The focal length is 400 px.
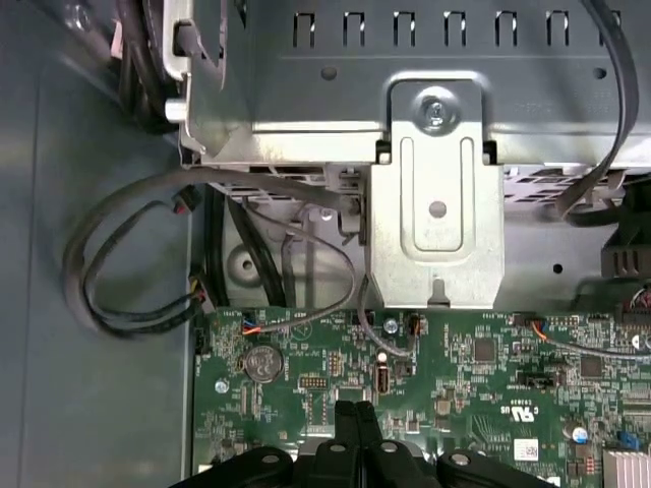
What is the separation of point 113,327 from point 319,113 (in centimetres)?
10.8

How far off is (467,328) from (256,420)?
0.420ft

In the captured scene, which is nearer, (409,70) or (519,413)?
(409,70)

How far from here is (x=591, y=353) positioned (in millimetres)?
218

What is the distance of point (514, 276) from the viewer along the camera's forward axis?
0.778 ft

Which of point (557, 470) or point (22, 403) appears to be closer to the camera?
point (22, 403)

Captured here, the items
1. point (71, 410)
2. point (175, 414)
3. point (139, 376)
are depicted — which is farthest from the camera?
point (175, 414)

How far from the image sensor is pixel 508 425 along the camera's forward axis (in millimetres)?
219

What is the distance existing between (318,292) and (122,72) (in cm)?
15.0

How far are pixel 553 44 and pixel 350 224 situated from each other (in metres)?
0.10

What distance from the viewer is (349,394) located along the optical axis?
8.79 inches

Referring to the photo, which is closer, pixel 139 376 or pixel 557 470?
pixel 139 376

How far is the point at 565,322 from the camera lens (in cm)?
22.1

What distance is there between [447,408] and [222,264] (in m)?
0.15

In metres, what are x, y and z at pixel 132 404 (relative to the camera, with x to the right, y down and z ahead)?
(-0.080, 0.064, 0.166)

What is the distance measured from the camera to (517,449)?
218 mm

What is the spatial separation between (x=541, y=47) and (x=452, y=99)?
3.8cm

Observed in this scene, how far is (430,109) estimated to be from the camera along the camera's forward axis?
0.488 ft

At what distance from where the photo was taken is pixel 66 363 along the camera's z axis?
4.93 inches

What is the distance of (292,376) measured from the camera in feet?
0.74

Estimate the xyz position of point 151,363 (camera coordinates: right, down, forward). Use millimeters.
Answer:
(-79, 52, 182)

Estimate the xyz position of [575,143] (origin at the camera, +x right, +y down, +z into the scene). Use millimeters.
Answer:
(93, -39, 147)

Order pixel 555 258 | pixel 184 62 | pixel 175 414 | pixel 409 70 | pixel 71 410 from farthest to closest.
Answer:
pixel 555 258 → pixel 175 414 → pixel 409 70 → pixel 71 410 → pixel 184 62
